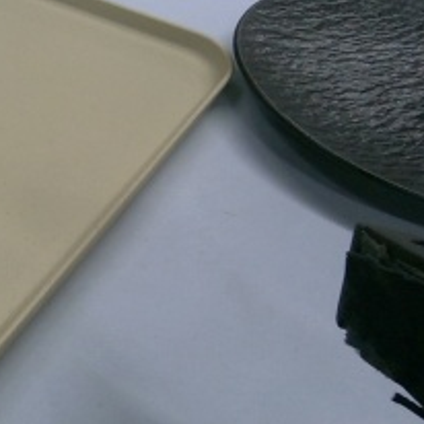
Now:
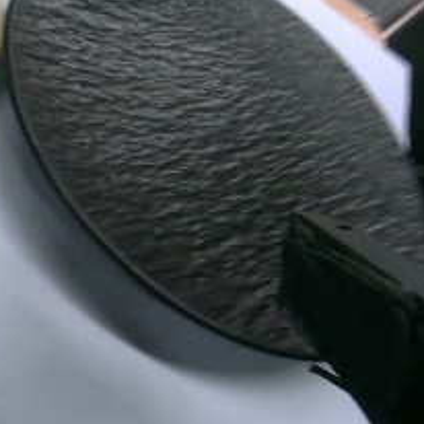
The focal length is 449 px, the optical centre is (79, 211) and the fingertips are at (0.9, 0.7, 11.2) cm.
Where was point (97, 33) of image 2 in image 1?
[296, 52]
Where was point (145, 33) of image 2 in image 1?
[332, 46]
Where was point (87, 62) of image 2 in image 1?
[294, 70]
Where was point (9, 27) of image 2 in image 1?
[239, 54]
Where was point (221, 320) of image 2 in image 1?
out of view
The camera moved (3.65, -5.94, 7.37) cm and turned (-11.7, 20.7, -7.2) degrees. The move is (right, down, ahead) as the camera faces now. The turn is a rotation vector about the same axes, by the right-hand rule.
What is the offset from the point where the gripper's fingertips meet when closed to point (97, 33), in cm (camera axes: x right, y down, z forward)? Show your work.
Match in image 1: (296, 52)
Lens distortion: small
Corrected for the turn = (296, 52) rotated by (11.7, -20.7, 7.2) degrees = (152, -17)
Shift in x = 152 - 97 = 55 px
Pixels from centre = 152 - 79 = 73 px
Depth = (focal length × move right - pixels from centre × move ahead) / shift = (449 × 3.65 - 73 × 7.37) / 55 = (1638.85 - 538.01) / 55 = 1100.84 / 55 = 20.0 cm
Right of the camera = (x - centre x) × depth / focal length = (97 - 79) × 20.0 / 449 = 0.8 cm
Down from the camera = (y - centre y) × depth / focal length = (33 - 211) × 20.0 / 449 = -7.9 cm
From the fingertips = (right, down, depth) - fingertips = (0.8, -7.9, 20.0) - (0.9, 0.7, 11.2) = (-0.1, -8.6, 8.8) cm
Would the fingertips close on that exact spot? no
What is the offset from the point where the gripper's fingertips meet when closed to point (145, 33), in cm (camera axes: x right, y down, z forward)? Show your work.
Match in image 1: (332, 46)
Lens distortion: small
Corrected for the turn = (332, 46) rotated by (11.7, -20.7, 7.2) degrees = (183, -14)
Shift in y = -14 - 33 = -47 px
Pixels from centre = -14 - 211 = -225 px
Depth = (focal length × move down - pixels from centre × move ahead) / shift = (449 × (-5.94) - (-225) × 7.37) / (-47) = (-2667.06 - (-1658.25)) / (-47) = -1008.81 / (-47) = 21.5 cm
Right of the camera = (x - centre x) × depth / focal length = (145 - 79) × 21.5 / 449 = 3.2 cm
Down from the camera = (y - centre y) × depth / focal length = (33 - 211) × 21.5 / 449 = -8.5 cm
From the fingertips = (right, down, depth) - fingertips = (3.2, -8.5, 21.5) - (0.9, 0.7, 11.2) = (2.3, -9.2, 10.3) cm
Would the fingertips close on that exact spot? no
